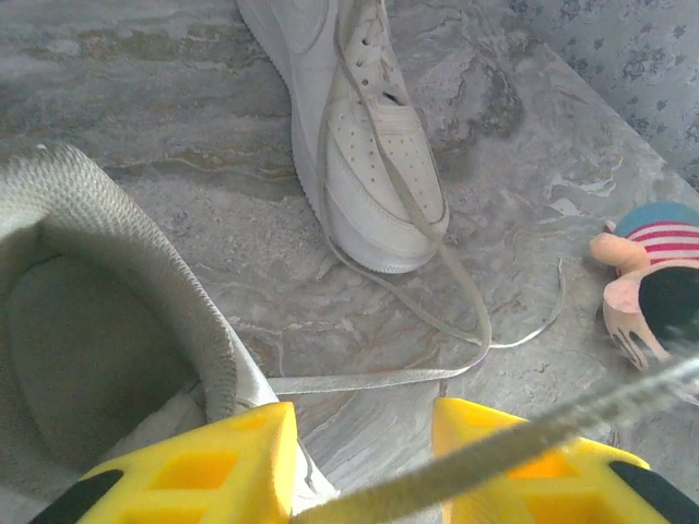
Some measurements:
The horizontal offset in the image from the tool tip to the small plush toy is 19 cm to the right.
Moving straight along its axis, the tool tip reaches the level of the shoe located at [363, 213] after 16 cm.
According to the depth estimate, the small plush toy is 28 cm from the camera.
